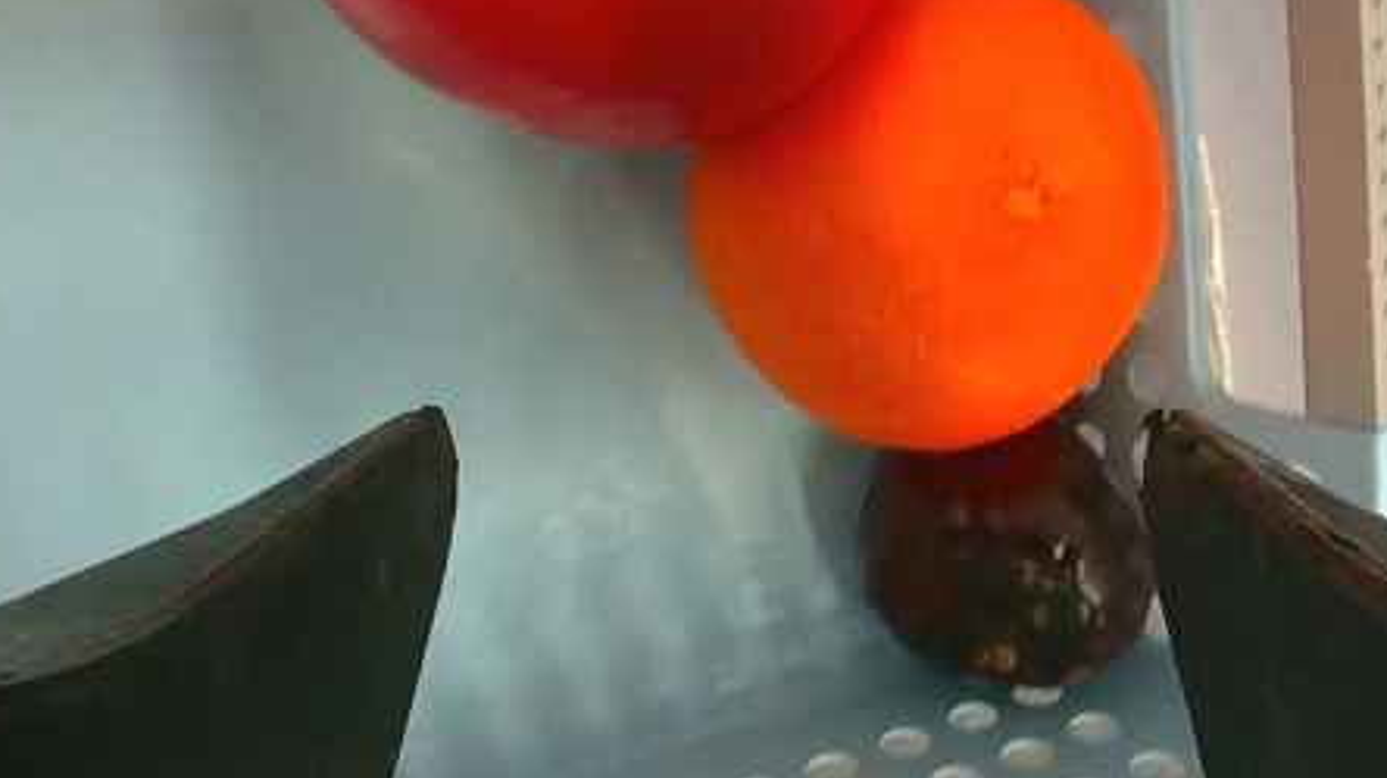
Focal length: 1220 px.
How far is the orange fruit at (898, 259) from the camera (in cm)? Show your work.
True size ≈ 7.3 cm
Endpoints: (770, 377), (1126, 53)
Size in the image = √((1126 - 770)² + (377 - 53)²) = 481 px
Depth = focal length · true size / size in the image = 1220 · 7.3 / 481 = 18.5 cm
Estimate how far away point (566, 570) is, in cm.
20.6
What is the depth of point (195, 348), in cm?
17.7
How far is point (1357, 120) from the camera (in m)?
0.173
